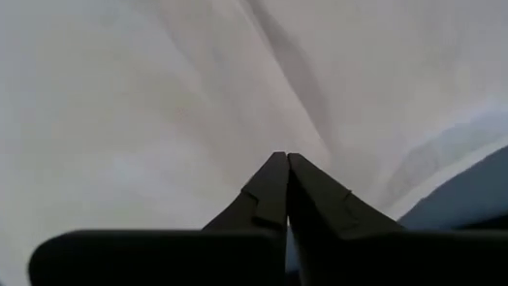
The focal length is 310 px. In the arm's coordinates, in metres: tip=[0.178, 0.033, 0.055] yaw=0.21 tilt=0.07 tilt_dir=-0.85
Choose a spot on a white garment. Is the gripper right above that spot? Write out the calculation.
White garment: at (157, 58)
Where the gripper would land: (270, 102)
Offset right in the picture ≈ -0.054 m
Offset up in the picture ≈ 0.024 m
Picture right, in the arm's axes = (cos(yaw), sin(yaw)) = (cos(0.21), sin(0.21)) = (0.978, 0.208)
Picture up, in the arm's axes = (-sin(yaw), cos(yaw)) = (-0.208, 0.978)
Move = offset right × picture right + offset up × picture up = -0.054 × (0.978, 0.208) + 0.024 × (-0.208, 0.978) = (-0.058, 0.012) m
New position = tip + move = (0.178, 0.033) + (-0.058, 0.012) = (0.120, 0.045) m
Length of the move = √((-0.058)² + 0.012²) = 0.059 m
Lined up (within 0.02 m)? 0.059 ≥ 0.02, so no
